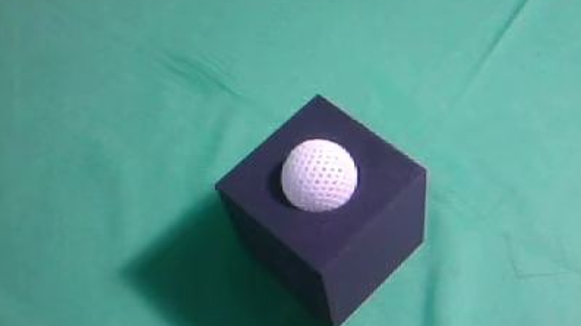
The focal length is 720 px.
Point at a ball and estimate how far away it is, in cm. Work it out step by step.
Pixel: (319, 176)
Opposite edges: (281, 175), (357, 175)
Apparent size = 357 - 281 = 76 px
True size ~ 4.0 cm
Distance = focal length * true size / apparent size = 720 * 4.0 / 76 = 37.9 cm
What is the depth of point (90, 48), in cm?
57.3
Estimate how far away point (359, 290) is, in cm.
41.2
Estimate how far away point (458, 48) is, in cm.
52.3
